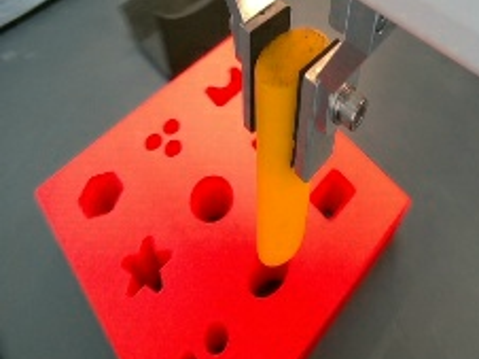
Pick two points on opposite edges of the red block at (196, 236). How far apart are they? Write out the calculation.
Actual span: about 23.0 cm
Edge pixels: (99, 139), (309, 349)
Span in the image = sqrt((309 - 99)^2 + (349 - 139)^2) = 297 px
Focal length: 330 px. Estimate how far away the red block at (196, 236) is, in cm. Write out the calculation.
Depth = focal length * actual span / span in the image = 330 * 23.0 / 297 = 25.6 cm
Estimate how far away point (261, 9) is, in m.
0.128
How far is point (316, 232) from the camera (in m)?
0.264
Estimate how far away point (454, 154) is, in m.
0.360
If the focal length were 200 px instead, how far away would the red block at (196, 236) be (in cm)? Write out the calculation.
Depth = focal length * actual span / span in the image = 200 * 23.0 / 297 = 15.5 cm
